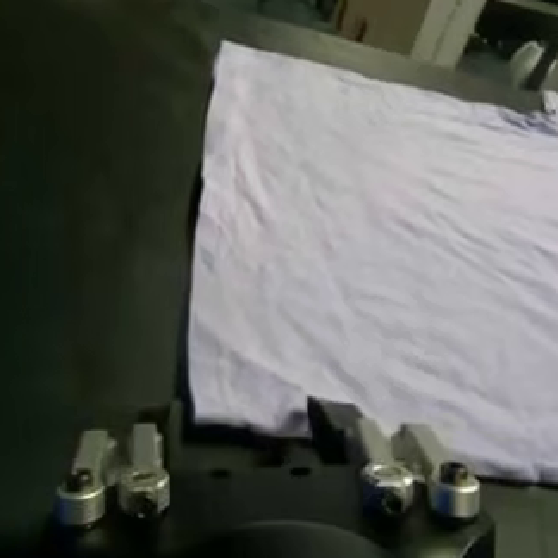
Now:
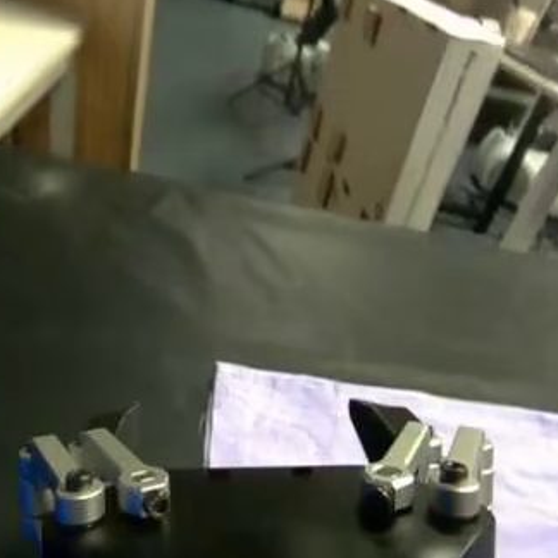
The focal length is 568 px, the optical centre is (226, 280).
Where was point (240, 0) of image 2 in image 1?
out of view
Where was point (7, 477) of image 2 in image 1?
[54, 133]
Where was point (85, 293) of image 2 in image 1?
[111, 52]
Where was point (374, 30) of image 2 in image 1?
out of view
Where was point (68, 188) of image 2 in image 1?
out of view
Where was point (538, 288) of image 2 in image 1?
[490, 100]
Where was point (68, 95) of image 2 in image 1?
out of view
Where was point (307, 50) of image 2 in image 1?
out of view
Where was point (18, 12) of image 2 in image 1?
out of view
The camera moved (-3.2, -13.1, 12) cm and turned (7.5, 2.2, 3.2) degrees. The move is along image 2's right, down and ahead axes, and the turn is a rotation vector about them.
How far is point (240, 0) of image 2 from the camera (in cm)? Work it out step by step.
Same point in image 1: out of view, so can't triangulate
Depth ≈ 544.1 cm
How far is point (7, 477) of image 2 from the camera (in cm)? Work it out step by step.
Same point in image 1: (54, 133)
Lens distortion: small
Without the rotation = (54, 133) rotated by (-7.5, -2.2, -3.2) degrees = (28, 219)
Parallax in y = 219 − 477 = -258 px
Pixels from centre = 219 − 280 = -61 px
Depth = (focal length × move down − pixels from centre × move ahead) / parallax = (568 × (-13.1) − (-61) × 12) / (-258) = (-7440.8 − (-732)) / (-258) = -6708.8 / (-258) = 26.0 cm
